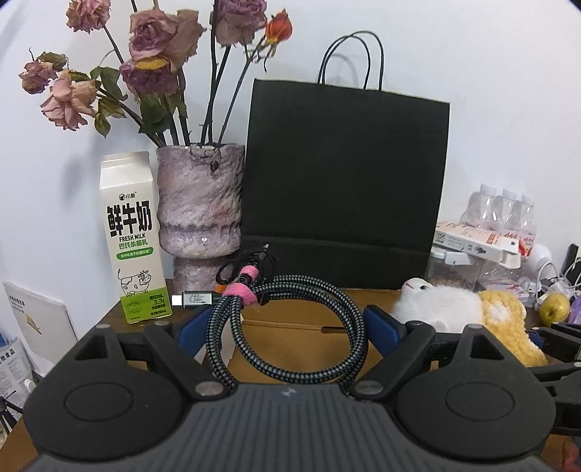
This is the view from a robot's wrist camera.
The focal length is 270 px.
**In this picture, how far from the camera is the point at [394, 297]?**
33.9 centimetres.

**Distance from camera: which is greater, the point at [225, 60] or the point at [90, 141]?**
The point at [90, 141].

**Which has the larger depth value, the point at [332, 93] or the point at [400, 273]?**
The point at [400, 273].

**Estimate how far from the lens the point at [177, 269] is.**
37.8 centimetres.

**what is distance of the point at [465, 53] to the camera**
33.6 centimetres.

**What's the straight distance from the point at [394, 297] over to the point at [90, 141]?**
61.6 centimetres.

